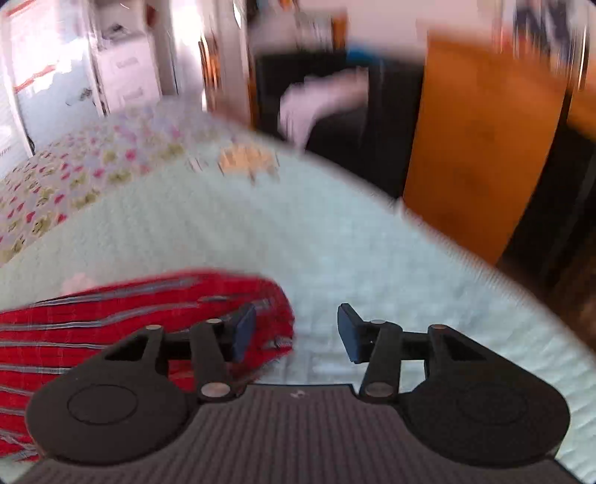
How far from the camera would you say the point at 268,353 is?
5.73 inches

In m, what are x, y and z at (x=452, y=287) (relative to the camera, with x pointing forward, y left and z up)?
(0.173, -0.107, -0.029)

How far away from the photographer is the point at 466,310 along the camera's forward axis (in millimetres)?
158

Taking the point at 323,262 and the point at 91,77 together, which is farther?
the point at 91,77

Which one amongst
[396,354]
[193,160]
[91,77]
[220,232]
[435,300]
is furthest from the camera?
[91,77]

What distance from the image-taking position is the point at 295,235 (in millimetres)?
223

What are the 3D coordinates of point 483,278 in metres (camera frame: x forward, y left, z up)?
(0.174, -0.137, -0.024)

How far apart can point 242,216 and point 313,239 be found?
7.0 cm

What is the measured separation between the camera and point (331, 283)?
0.610 feet

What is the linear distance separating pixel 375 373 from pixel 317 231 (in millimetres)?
168

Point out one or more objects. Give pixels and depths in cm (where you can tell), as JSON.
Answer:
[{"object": "orange wooden cabinet", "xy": [481, 142]}, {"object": "pale mint quilted bedspread", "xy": [335, 246], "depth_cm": 21.1}]

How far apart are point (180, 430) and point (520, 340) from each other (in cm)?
19.4

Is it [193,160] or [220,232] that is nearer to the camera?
[220,232]

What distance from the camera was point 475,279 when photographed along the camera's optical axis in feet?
0.572

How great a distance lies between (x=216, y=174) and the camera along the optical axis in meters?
0.303

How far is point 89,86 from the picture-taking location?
1127 mm

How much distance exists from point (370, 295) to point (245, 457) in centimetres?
15.1

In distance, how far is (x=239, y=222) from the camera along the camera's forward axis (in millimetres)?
237
